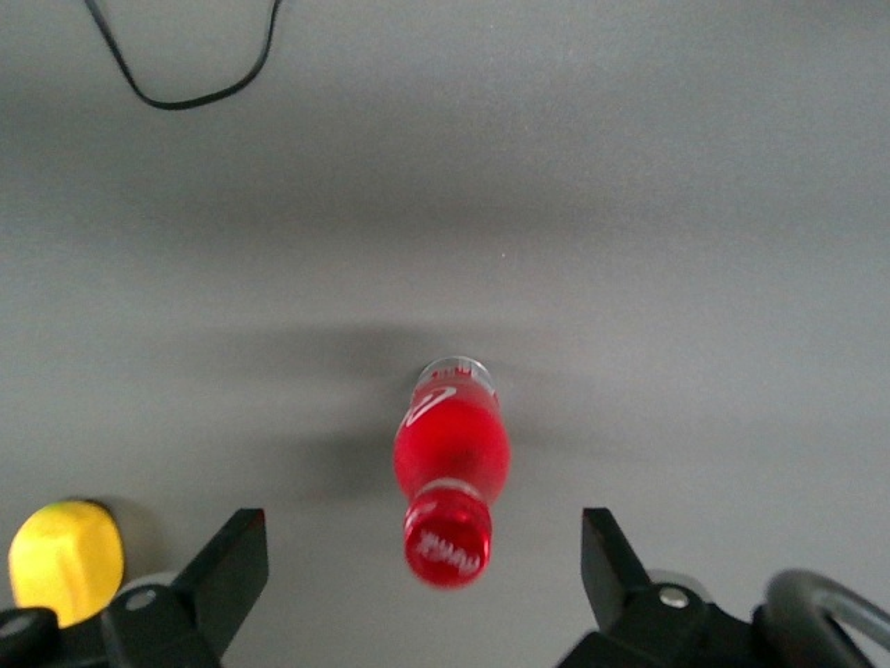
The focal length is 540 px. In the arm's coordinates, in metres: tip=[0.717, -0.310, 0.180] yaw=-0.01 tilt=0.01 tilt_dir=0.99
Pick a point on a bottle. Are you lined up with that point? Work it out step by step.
Bottle: pixel (452, 444)
Where the gripper would land: (418, 513)
Error right in the image ≈ 0.010 m
Error up in the image ≈ 0.006 m
Image right, in the arm's axes = (cos(yaw), sin(yaw)) = (cos(-0.01), sin(-0.01)) = (1.000, -0.010)
Image up, in the arm's axes = (-sin(yaw), cos(yaw)) = (0.010, 1.000)
Move = error right × image right + error up × image up = 0.010 × (1.000, -0.010) + 0.006 × (0.010, 1.000) = (0.010, 0.006) m
Target = tip + move = (0.717, -0.310) + (0.010, 0.006) = (0.727, -0.304) m
Length of the move = √(0.010² + 0.006²) = 0.012 m
Lined up (within 0.02 m)? 0.012 < 0.02, so yes
